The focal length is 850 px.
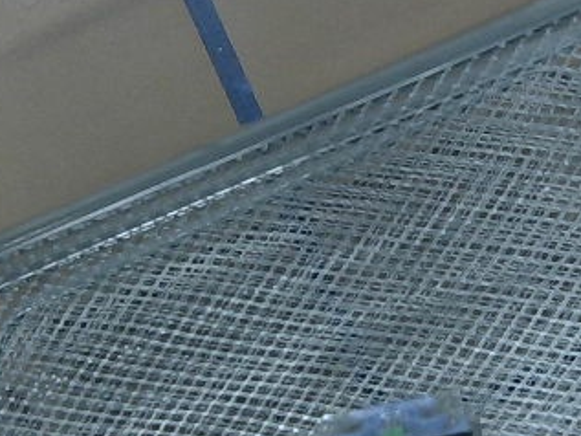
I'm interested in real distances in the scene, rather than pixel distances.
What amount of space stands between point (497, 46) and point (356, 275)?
0.523 feet

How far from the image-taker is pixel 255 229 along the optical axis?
0.33m

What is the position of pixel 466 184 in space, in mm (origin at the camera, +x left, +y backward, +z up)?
(-67, -322, 13)

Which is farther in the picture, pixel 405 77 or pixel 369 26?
pixel 369 26

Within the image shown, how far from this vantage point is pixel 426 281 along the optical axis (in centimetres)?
31.9

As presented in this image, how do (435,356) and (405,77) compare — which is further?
(435,356)

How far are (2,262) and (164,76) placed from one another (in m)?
0.15

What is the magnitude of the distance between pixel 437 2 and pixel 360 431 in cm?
17.9

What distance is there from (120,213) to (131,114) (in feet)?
0.48

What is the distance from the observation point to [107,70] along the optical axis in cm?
34.6

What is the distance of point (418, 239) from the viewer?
322 millimetres

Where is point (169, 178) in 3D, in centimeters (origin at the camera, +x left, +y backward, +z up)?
(2.6, -18.9, 0.9)

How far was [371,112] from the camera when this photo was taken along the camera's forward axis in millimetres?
187

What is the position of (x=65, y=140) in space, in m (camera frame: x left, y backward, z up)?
(0.090, -0.351, 0.031)

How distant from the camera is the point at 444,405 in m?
0.23

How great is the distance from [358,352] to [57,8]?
0.18 metres

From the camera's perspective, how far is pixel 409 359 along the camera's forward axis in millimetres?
316

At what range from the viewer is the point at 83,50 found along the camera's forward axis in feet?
1.14

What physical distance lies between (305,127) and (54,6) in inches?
7.74

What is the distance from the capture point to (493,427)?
308 millimetres
